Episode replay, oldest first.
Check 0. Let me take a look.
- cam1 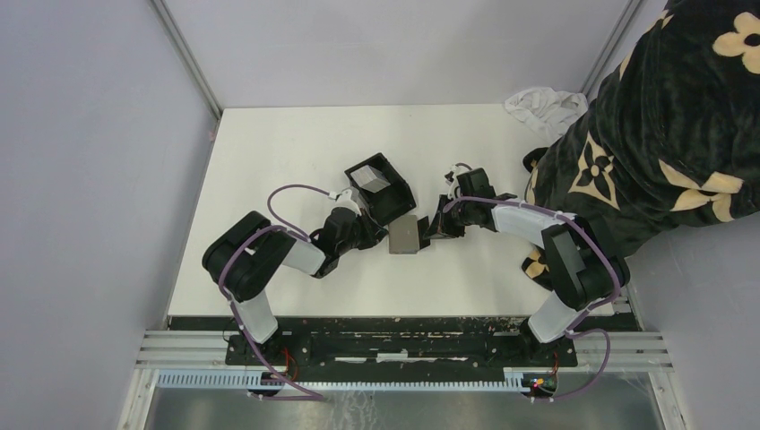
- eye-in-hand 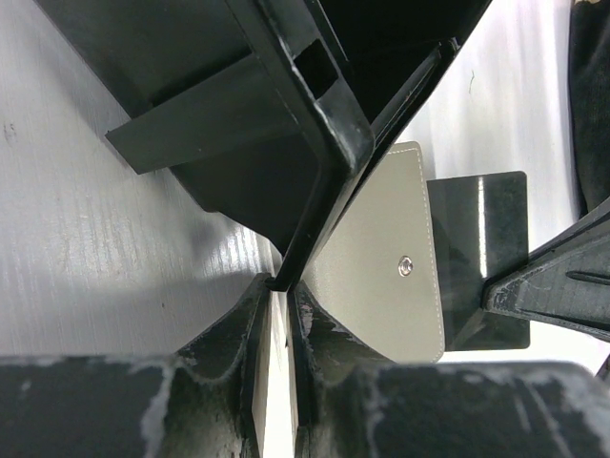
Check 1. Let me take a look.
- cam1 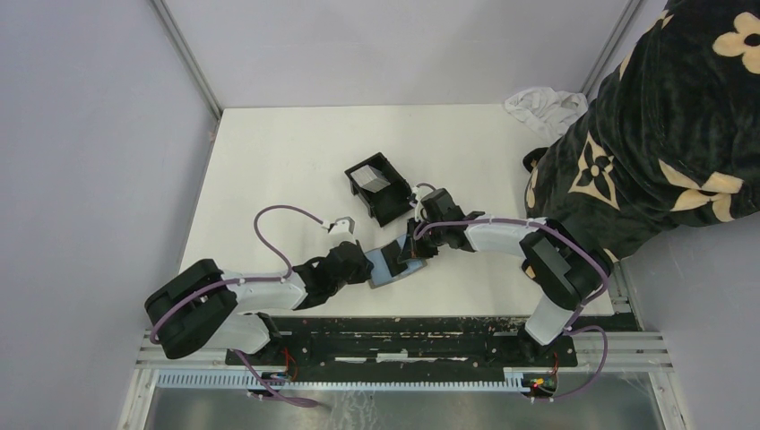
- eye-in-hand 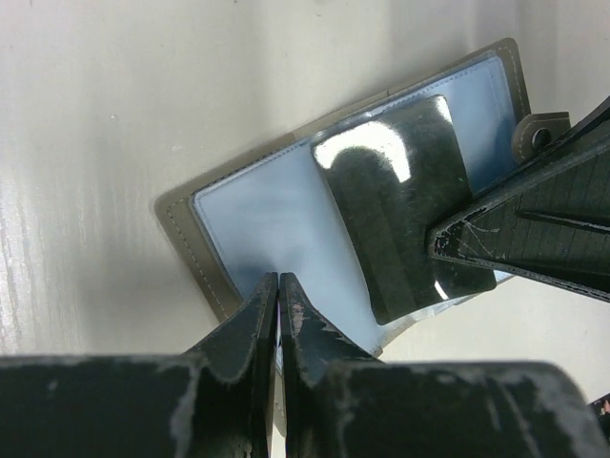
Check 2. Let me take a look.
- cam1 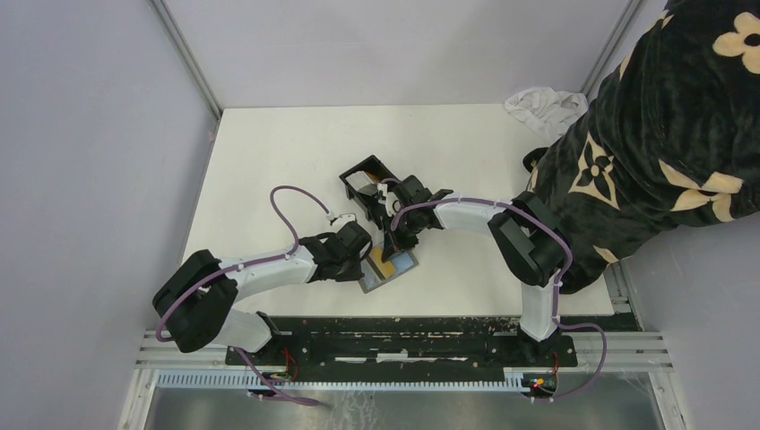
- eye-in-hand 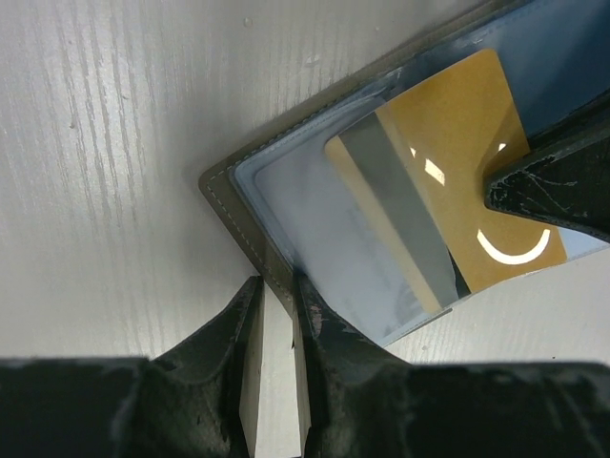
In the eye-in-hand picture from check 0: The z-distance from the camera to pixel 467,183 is 0.190m.
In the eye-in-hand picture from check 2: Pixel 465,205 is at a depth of 0.141m.
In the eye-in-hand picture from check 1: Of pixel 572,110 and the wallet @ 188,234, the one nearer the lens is the wallet @ 188,234.
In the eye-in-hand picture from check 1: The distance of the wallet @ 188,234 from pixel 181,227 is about 0.003m.
